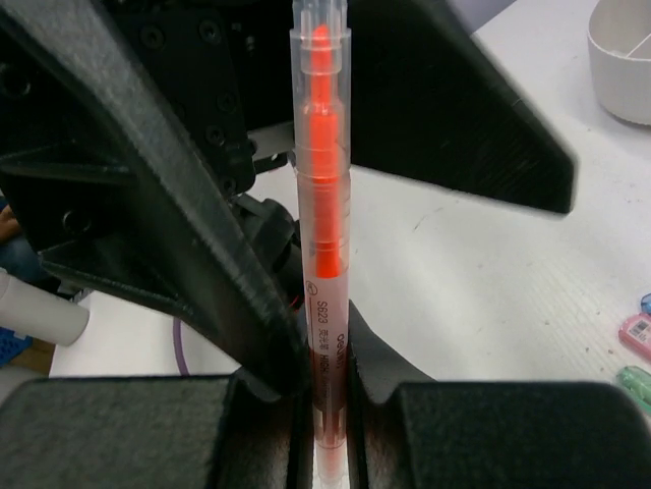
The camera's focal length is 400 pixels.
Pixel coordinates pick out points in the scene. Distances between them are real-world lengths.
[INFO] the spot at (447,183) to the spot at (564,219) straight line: 34.1 centimeters.
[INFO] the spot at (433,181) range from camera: 11.4 centimeters.
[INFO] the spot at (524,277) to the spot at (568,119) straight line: 20.0 centimeters.
